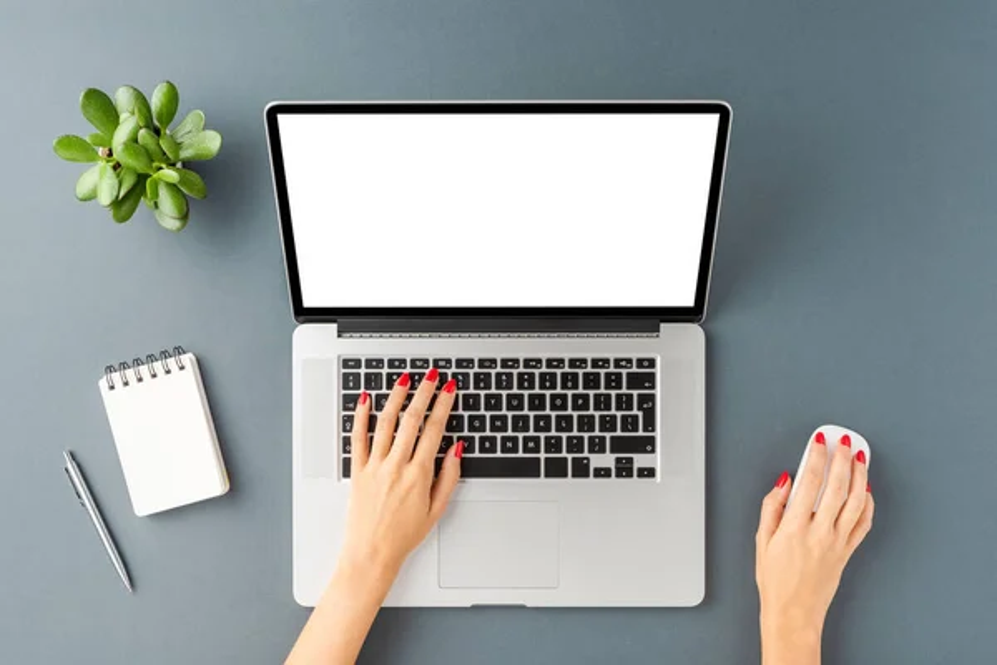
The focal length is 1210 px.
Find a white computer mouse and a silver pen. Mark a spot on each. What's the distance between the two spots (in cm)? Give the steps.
White computer mouse: at (831, 446), depth: about 103.6 cm
Silver pen: at (95, 516), depth: about 104.1 cm
Offset across the image: about 63.6 cm
Depth offset = 104.1 - 103.6 = 0.5 cm
Distance = sqrt(offset across the image^2 + depth offset^2) = sqrt(63.6^2 + 0.5^2) = 63.6 cm
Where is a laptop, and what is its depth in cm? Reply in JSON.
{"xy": [515, 331], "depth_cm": 103.1}
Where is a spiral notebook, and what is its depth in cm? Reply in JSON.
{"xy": [163, 431], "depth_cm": 103.4}
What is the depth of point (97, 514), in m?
1.043
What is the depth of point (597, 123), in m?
0.939
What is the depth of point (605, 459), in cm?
102.6
